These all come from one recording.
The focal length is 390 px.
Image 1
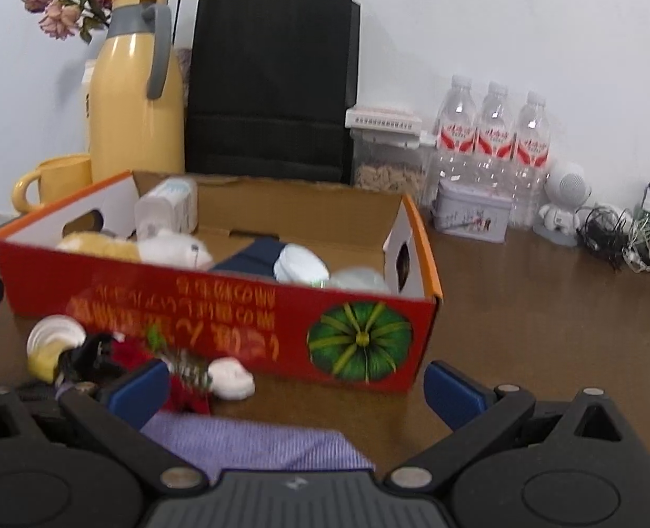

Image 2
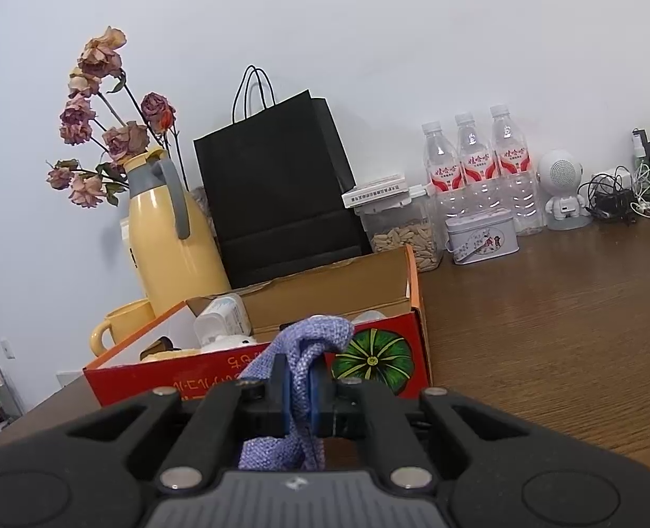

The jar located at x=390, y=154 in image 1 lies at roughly 20.1 inches from the camera.
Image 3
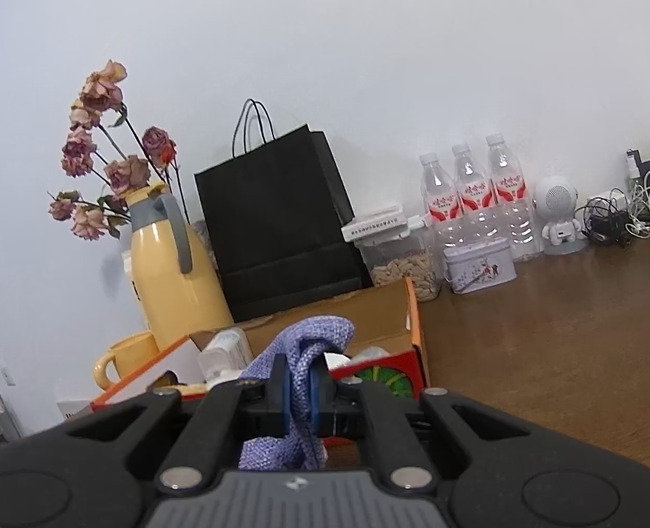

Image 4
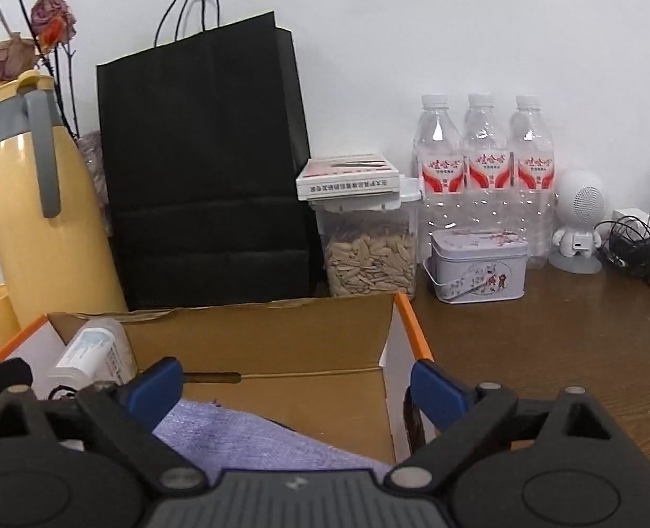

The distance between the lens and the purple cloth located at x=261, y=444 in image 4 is 7.0 inches.
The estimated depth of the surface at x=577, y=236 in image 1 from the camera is 22.5 inches.
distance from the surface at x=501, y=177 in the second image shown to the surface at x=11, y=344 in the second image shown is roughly 70.9 inches
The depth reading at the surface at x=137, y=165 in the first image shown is 17.9 inches.
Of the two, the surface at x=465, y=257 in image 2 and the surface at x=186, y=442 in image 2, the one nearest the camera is the surface at x=186, y=442 in image 2.
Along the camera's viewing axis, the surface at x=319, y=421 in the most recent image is 10.4 inches out.
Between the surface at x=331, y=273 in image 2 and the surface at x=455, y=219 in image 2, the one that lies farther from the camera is the surface at x=455, y=219 in image 2.
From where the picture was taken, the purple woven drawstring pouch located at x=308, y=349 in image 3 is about 5.3 inches away.
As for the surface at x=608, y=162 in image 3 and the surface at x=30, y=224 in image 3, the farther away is the surface at x=30, y=224 in image 3.
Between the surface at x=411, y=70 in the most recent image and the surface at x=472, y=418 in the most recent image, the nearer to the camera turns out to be the surface at x=472, y=418 in the most recent image.
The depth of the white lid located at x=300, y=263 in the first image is 10.6 inches.
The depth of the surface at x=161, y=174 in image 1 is 16.7 inches.
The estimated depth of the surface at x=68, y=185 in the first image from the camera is 18.2 inches.
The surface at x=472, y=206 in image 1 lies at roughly 19.9 inches from the camera.
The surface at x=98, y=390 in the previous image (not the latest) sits 41.4 inches from the camera.
